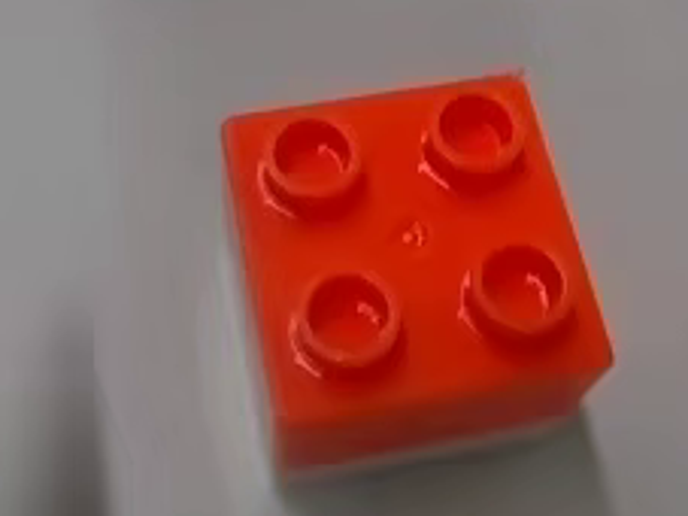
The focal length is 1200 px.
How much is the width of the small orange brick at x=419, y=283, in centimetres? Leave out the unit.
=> 3.1
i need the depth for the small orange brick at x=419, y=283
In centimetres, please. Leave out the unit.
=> 11.0
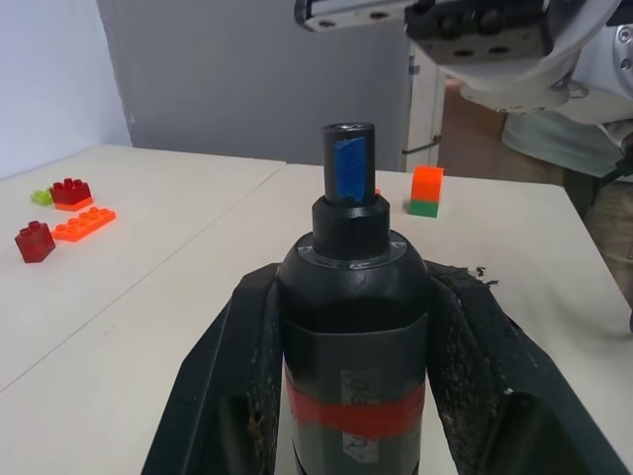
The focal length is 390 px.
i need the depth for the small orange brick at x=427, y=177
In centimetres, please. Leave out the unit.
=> 45.5
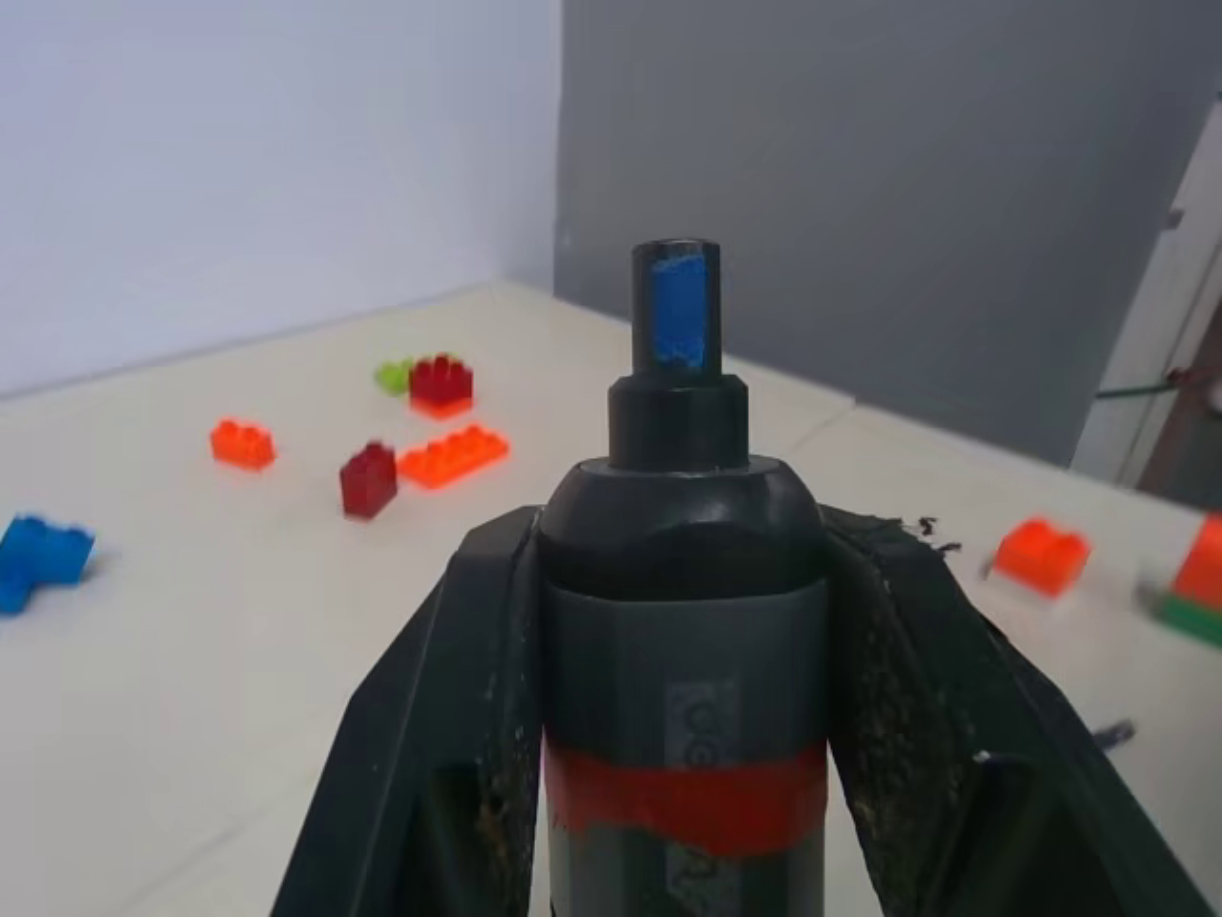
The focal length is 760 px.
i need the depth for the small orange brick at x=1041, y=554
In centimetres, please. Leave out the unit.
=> 36.5
